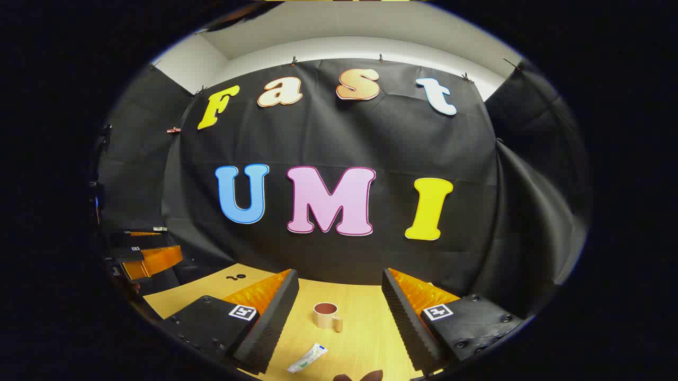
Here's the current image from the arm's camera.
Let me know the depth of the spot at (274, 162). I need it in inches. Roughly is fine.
28 inches
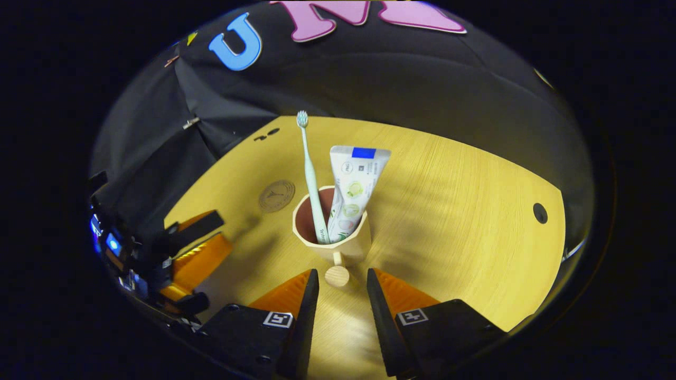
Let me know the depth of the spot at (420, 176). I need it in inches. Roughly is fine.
11 inches
